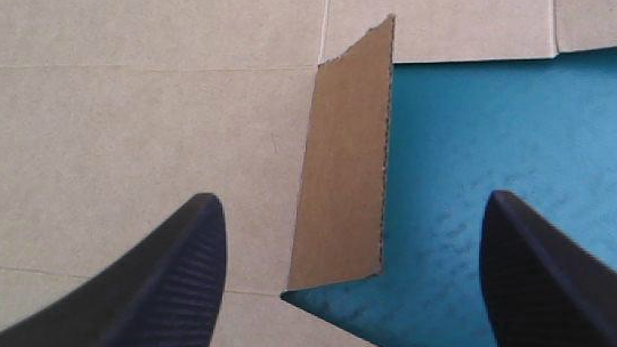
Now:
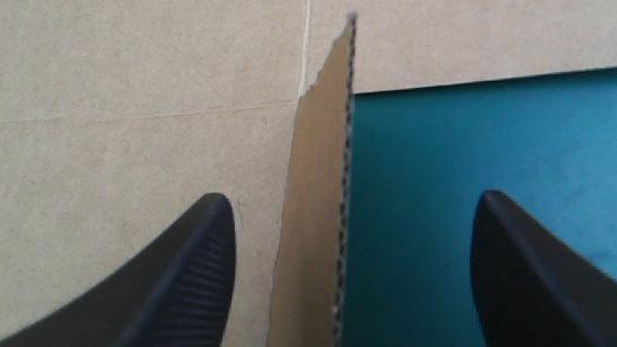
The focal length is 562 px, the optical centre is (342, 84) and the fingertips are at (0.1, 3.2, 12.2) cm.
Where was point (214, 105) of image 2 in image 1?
[252, 64]
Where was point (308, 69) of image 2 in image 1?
[326, 44]
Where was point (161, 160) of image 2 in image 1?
[209, 102]
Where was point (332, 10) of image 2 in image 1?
[345, 2]
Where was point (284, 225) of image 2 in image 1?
[308, 151]
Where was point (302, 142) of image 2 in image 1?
[326, 97]
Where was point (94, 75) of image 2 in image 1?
[148, 34]
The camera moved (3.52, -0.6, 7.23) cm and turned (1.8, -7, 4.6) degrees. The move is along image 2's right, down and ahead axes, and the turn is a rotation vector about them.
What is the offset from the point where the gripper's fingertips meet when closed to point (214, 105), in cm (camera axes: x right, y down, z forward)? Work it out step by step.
Same point in image 1: (252, 64)
Lens distortion: small
With the camera's turn undone = (252, 64) rotated by (-1.8, 7, -4.6) degrees = (321, 86)
Parallax in x = 321 - 214 = 107 px
Pixels from centre = 321 - 342 = -21 px
Depth = (focal length · move right - pixels from centre · move ahead) / parallax = (562 · 3.52 - (-21) · 7.23) / 107 = (1978.24 - (-151.83)) / 107 = 2130.07 / 107 = 19.9 cm
Right of the camera = (x - centre x) · depth / focal length = (214 - 342) · 19.9 / 562 = -4.5 cm
Down from the camera = (y - centre y) · depth / focal length = (105 - 84) · 19.9 / 562 = 0.7 cm
From the fingertips = (right, down, depth) - fingertips = (-4.5, 0.7, 19.9) - (0.1, 3.2, 12.2) = (-4.6, -2.5, 7.7) cm
Is that point where the fingertips would close? no
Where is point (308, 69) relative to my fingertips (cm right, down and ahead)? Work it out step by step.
Same point in image 1: (326, 44)
Lens distortion: small
With the camera's turn undone = (326, 44) rotated by (-1.8, 7, -4.6) degrees = (392, 60)
Parallax in x = 392 - 308 = 84 px
Pixels from centre = 392 - 342 = 50 px
Depth = (focal length · move right - pixels from centre · move ahead) / parallax = (562 · 3.52 - 50 · 7.23) / 84 = (1978.24 - 361.5) / 84 = 1616.74 / 84 = 19.2 cm
Right of the camera = (x - centre x) · depth / focal length = (308 - 342) · 19.2 / 562 = -1.2 cm
Down from the camera = (y - centre y) · depth / focal length = (69 - 84) · 19.2 / 562 = -0.5 cm
From the fingertips = (right, down, depth) - fingertips = (-1.2, -0.5, 19.2) - (0.1, 3.2, 12.2) = (-1.3, -3.7, 7.0) cm
Is that point where the fingertips would close? no
